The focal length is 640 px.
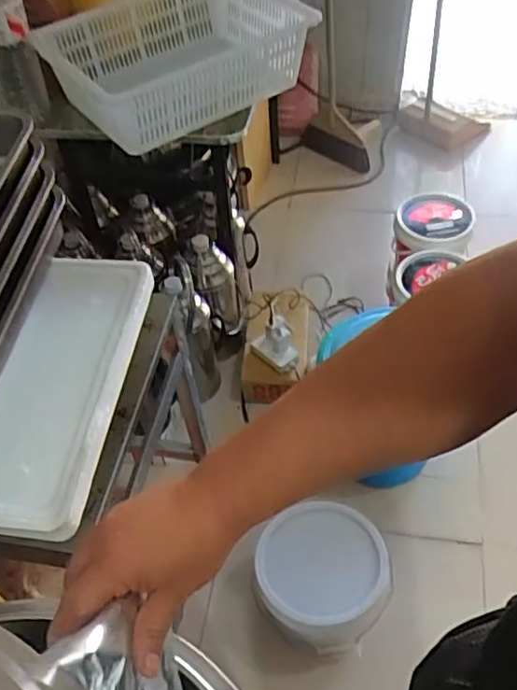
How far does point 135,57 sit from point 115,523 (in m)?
1.051

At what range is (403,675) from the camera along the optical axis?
1261 mm

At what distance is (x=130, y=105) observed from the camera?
106.3 centimetres

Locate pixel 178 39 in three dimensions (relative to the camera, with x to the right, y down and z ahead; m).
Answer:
(-0.149, -0.564, 1.241)

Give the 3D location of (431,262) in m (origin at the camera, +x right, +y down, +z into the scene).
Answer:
(0.382, -0.179, 1.448)

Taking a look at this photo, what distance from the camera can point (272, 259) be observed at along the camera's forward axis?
177.1cm

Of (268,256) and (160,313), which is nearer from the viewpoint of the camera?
(160,313)

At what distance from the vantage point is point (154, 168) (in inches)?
56.02

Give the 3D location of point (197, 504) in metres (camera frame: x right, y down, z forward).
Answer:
(-0.040, 0.105, 0.411)

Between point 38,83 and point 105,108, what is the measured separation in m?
0.175

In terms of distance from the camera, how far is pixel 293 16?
1.106 m

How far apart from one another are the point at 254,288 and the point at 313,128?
1.713ft

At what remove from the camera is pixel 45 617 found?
604 mm

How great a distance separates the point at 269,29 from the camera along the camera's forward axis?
1.186 m

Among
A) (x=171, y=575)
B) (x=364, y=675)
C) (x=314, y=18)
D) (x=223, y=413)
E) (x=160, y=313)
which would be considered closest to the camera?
(x=171, y=575)

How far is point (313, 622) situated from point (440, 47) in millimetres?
1532

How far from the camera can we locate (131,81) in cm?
126.9

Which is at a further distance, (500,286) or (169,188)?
(169,188)

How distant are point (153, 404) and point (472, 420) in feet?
3.096

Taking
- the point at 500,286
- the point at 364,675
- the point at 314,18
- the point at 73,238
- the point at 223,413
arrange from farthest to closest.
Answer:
the point at 223,413
the point at 73,238
the point at 364,675
the point at 314,18
the point at 500,286

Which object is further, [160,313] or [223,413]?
[223,413]

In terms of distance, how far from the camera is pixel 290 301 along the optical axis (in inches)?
65.62

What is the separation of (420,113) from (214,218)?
0.802 metres
